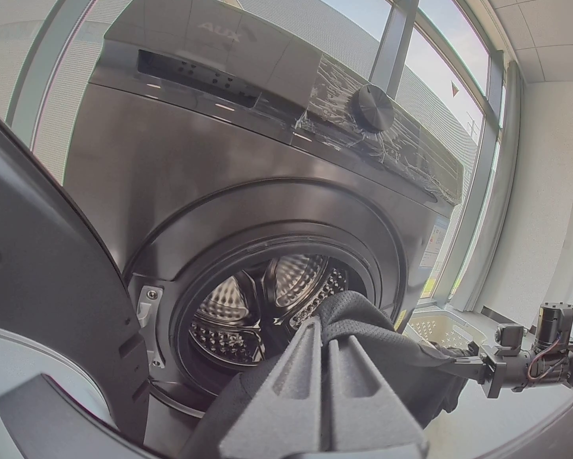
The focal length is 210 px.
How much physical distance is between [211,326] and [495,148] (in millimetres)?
2729

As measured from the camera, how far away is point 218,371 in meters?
0.334

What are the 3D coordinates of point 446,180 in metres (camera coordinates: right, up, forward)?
(0.298, 0.089, 0.305)

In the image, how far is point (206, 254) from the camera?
220mm

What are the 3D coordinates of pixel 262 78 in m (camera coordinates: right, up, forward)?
(-0.027, 0.142, 0.167)

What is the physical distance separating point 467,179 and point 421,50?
1.225m

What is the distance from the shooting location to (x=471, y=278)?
4.782 ft

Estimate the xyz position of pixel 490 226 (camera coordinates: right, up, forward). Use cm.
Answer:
(193.9, -1.0, 137.7)

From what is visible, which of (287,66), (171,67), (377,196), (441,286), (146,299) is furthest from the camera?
(441,286)

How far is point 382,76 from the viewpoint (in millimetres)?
802

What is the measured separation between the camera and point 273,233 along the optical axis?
23.8cm

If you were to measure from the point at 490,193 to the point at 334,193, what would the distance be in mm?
2314

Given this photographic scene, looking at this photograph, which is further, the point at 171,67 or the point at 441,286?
the point at 441,286

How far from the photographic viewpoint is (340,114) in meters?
0.204

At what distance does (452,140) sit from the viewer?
1.202 meters

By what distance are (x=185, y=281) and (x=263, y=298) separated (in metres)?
0.428

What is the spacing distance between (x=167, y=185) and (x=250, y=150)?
8.6cm

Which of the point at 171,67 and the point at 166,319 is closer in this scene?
the point at 171,67

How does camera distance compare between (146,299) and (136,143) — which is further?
(146,299)

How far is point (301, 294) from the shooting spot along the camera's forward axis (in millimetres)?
652

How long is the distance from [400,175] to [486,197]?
7.198ft

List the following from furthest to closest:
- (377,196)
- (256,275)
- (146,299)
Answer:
1. (256,275)
2. (377,196)
3. (146,299)

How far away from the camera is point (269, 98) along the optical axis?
178 mm
